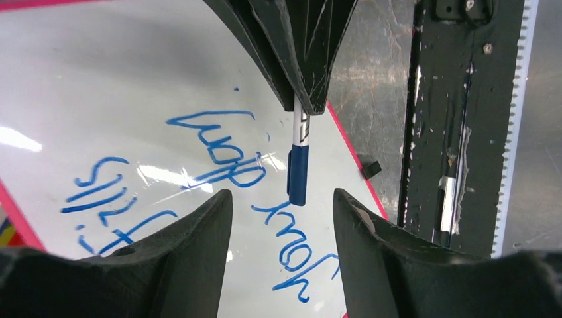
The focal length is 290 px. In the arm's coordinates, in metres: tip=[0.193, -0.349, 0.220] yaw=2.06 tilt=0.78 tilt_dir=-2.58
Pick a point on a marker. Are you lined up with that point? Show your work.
Marker: pixel (297, 171)
Where the gripper would land, going straight down: (285, 183)
Gap right in the image ≈ 0.007 m
Gap up in the image ≈ 0.007 m
Image right, in the arm's axes = (cos(yaw), sin(yaw)) = (cos(2.06), sin(2.06)) = (-0.470, 0.883)
Image up, in the arm's axes = (-sin(yaw), cos(yaw)) = (-0.883, -0.470)
Move = gap right * image right + gap up * image up = 0.007 * (-0.470, 0.883) + 0.007 * (-0.883, -0.470) = (-0.009, 0.003) m
Target = tip + move = (0.193, -0.349) + (-0.009, 0.003) = (0.184, -0.346) m
Distance to move = sqrt((-0.009)^2 + 0.003^2) = 0.009 m
Lined up (within 0.02 m)? 0.009 < 0.02, so yes
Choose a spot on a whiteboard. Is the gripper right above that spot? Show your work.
Whiteboard: pixel (147, 124)
Where the gripper would land, going straight down: (285, 183)
Gap right in the image ≈ -0.106 m
Gap up in the image ≈ 0.039 m
Image right, in the arm's axes = (cos(yaw), sin(yaw)) = (cos(2.06), sin(2.06)) = (-0.470, 0.883)
Image up, in the arm's axes = (-sin(yaw), cos(yaw)) = (-0.883, -0.470)
Move = gap right * image right + gap up * image up = -0.106 * (-0.470, 0.883) + 0.039 * (-0.883, -0.470) = (0.015, -0.112) m
Target = tip + move = (0.193, -0.349) + (0.015, -0.112) = (0.208, -0.461) m
Distance to move = sqrt(0.015^2 + (-0.112)^2) = 0.113 m
Lined up (within 0.02 m)? 0.113 >= 0.02, so no
